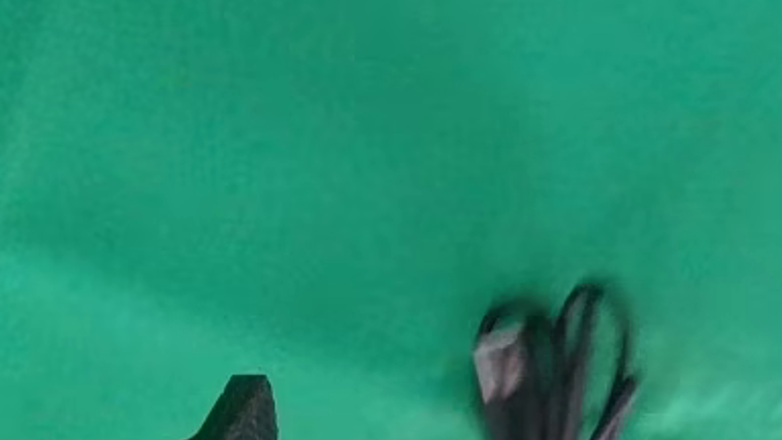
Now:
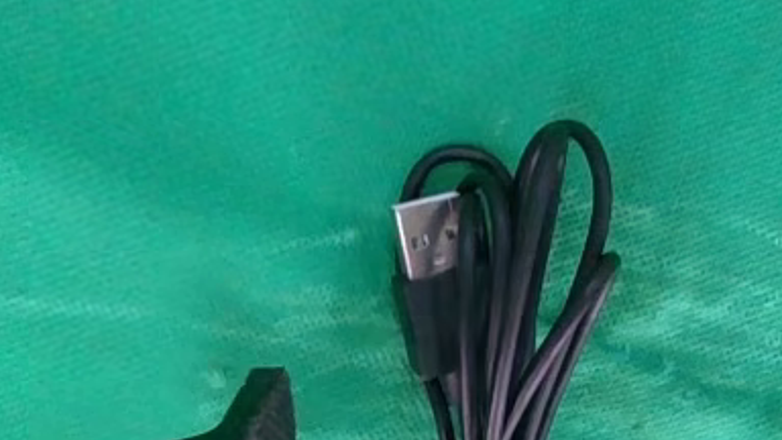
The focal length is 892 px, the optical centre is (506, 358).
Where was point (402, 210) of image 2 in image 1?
[478, 348]
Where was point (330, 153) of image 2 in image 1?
[423, 312]
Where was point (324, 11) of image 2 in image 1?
[417, 215]
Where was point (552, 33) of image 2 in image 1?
[578, 218]
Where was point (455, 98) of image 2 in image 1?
[511, 268]
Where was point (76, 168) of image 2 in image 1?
[242, 334]
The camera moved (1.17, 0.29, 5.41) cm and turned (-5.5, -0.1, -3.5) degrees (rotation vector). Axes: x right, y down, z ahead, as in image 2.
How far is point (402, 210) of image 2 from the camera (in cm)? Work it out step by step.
Match in image 1: (478, 348)
Lens distortion: small
With the camera's turn undone = (478, 348) rotated by (5.5, 0.1, 3.5) degrees = (483, 260)
Parallax in x = 483 - 402 = 81 px
Pixels from centre = 483 - 506 = -23 px
Depth = (focal length * move right - pixels from centre * move ahead) / parallax = (892 * 1.17 - (-23) * 5.41) / 81 = (1043.64 - (-124.43)) / 81 = 1168.07 / 81 = 14.4 cm
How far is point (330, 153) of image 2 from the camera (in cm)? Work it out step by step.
Match in image 1: (423, 312)
Lens distortion: small
With the camera's turn undone = (423, 312) rotated by (5.5, 0.1, 3.5) degrees = (429, 221)
Parallax in x = 429 - 330 = 99 px
Pixels from centre = 429 - 506 = -77 px
Depth = (focal length * move right - pixels from centre * move ahead) / parallax = (892 * 1.17 - (-77) * 5.41) / 99 = (1043.64 - (-416.57)) / 99 = 1460.21 / 99 = 14.7 cm
